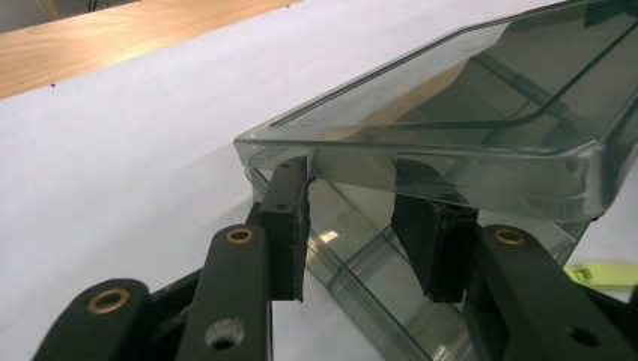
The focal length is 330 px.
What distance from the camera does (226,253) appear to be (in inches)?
2.67

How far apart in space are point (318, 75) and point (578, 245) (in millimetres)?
211

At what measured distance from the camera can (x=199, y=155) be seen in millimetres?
197

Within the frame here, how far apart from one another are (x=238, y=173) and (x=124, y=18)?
21.0cm

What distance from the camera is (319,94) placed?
24.3 cm

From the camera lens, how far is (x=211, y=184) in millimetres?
188

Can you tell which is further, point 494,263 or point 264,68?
point 264,68

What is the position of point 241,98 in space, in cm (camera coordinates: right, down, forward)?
(-5.3, -5.7, 22.9)

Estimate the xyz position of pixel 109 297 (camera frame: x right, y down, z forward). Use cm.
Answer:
(-3.8, 2.1, 5.9)

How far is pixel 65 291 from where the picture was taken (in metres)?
0.15

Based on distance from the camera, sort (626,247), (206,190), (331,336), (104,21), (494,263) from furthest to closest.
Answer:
(104,21), (626,247), (206,190), (331,336), (494,263)

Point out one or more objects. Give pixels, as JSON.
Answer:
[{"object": "box", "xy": [452, 151]}]

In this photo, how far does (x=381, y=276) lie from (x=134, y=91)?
197 mm

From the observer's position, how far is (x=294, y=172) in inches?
3.89

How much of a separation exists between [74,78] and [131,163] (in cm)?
8.3

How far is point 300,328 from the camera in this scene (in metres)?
0.15

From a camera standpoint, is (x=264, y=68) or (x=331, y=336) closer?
(x=331, y=336)

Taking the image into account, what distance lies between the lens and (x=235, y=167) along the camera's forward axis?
0.645 feet
